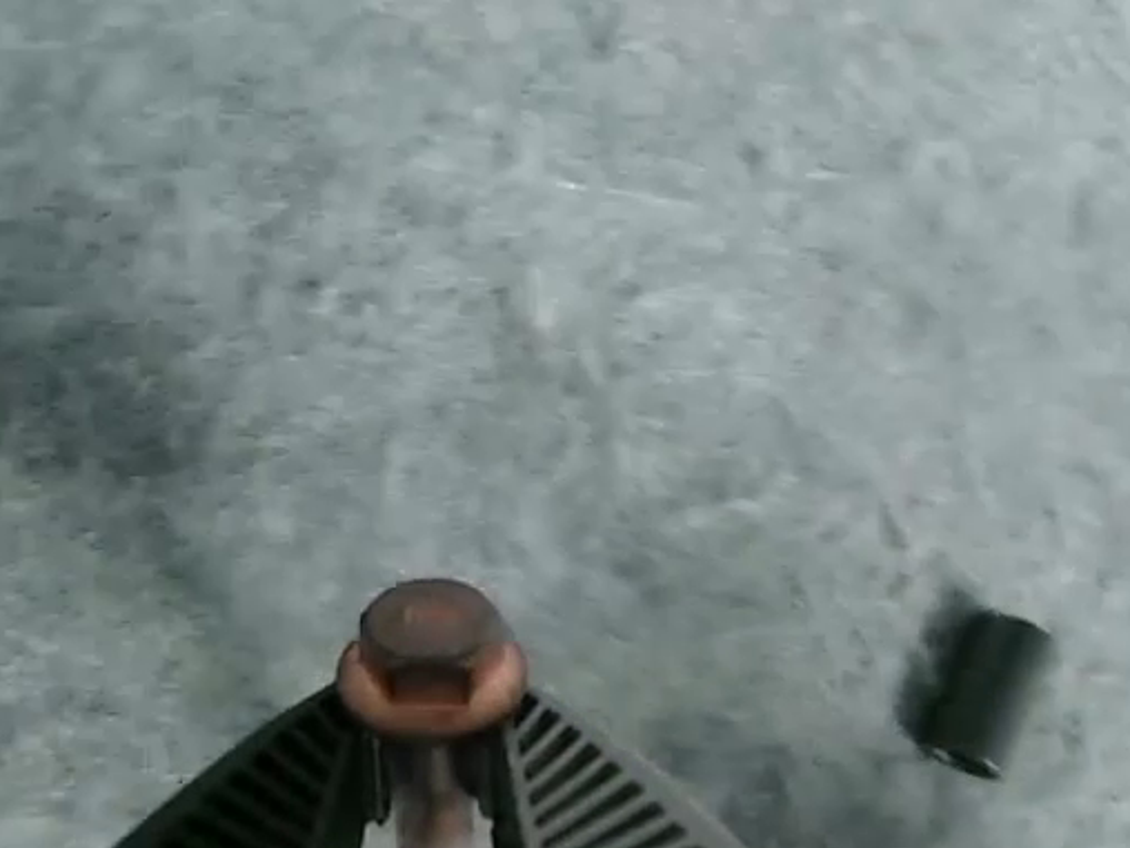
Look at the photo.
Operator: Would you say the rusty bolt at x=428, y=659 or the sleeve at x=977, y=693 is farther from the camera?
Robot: sleeve
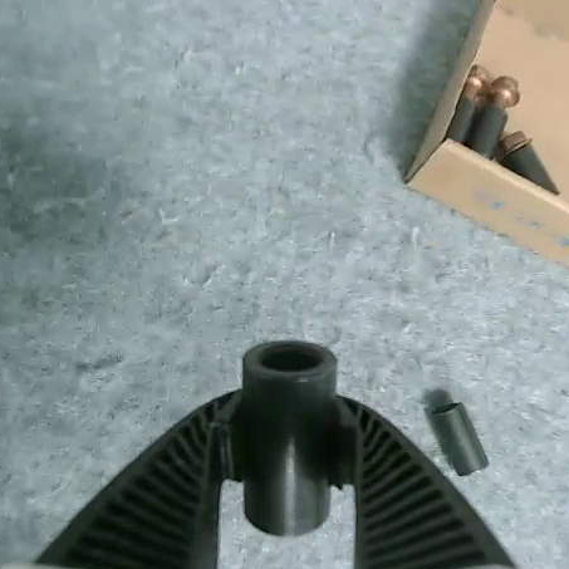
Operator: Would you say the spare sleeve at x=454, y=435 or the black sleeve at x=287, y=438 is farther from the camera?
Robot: spare sleeve
